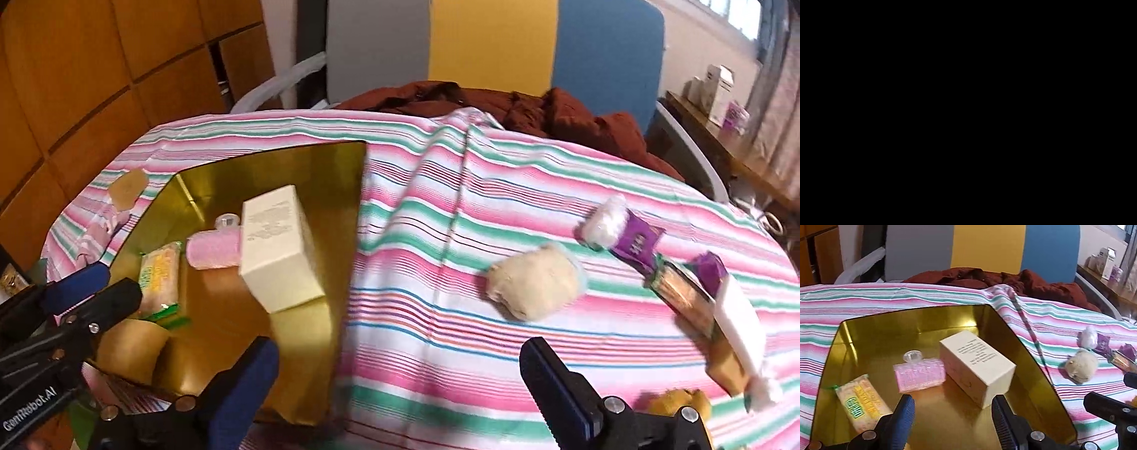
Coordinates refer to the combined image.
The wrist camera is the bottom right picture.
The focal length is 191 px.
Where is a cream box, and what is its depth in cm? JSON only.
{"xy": [976, 367], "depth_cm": 22.2}
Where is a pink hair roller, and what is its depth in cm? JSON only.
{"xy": [918, 376], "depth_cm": 23.5}
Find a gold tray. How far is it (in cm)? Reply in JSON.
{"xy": [911, 323], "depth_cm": 33.2}
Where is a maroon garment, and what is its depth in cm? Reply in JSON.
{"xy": [1003, 279], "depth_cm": 87.7}
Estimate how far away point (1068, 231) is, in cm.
80.4
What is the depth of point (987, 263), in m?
0.925
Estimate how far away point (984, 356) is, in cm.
23.7
